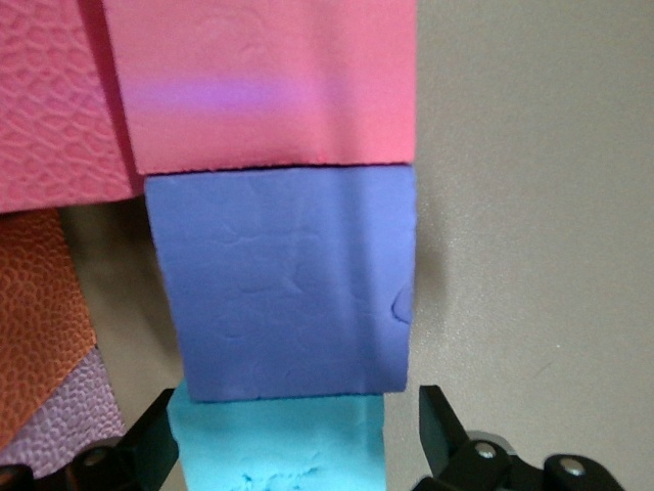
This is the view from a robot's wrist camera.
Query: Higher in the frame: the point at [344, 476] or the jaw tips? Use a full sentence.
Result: In the frame, the jaw tips appear higher than the point at [344, 476].
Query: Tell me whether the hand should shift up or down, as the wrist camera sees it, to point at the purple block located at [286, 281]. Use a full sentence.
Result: For the jaws to point directly at the purple block located at [286, 281], the camera frame direction is up.
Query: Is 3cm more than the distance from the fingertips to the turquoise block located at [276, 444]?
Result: nope
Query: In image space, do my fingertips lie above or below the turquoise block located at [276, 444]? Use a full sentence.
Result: In the photo, the fingertips are above the turquoise block located at [276, 444].
